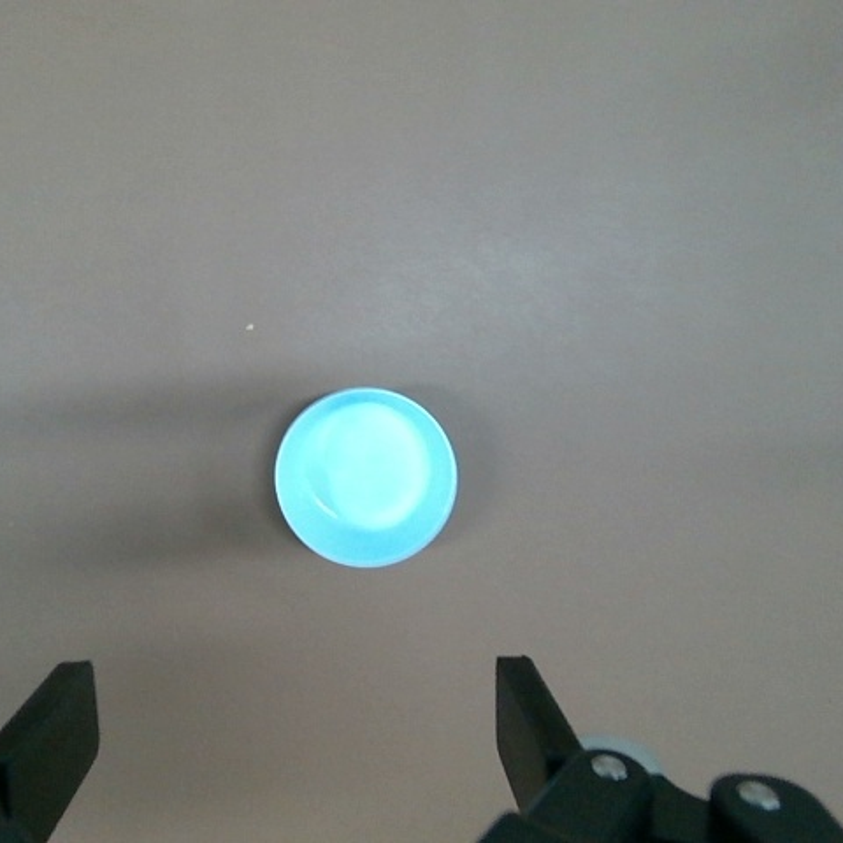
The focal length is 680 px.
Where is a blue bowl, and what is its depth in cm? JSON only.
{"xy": [366, 469], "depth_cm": 48.7}
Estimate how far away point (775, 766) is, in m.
0.510
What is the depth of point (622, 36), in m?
0.455
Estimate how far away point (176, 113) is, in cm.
46.8
